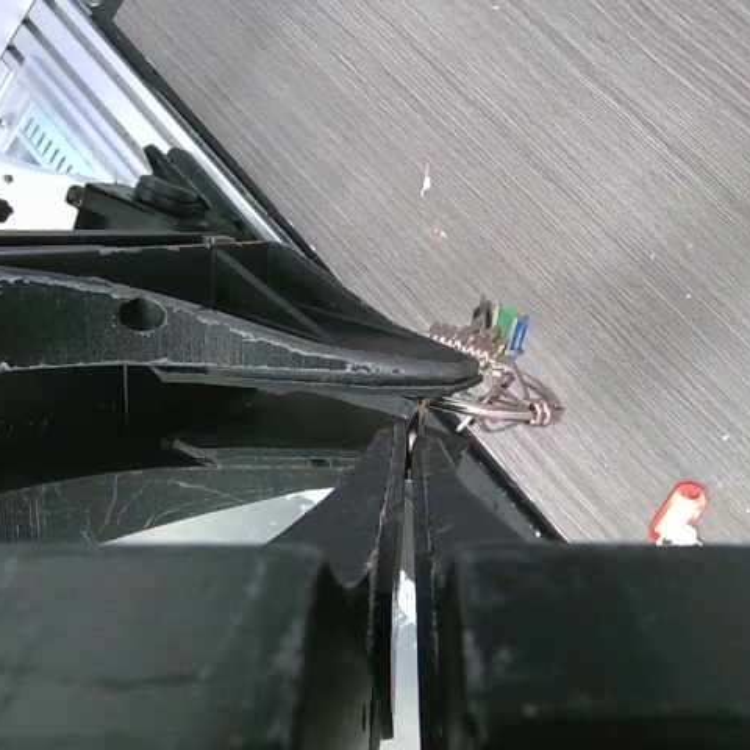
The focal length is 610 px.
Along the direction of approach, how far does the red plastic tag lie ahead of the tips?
~0.113 m.

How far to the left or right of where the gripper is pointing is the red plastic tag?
0.181 m to the right.

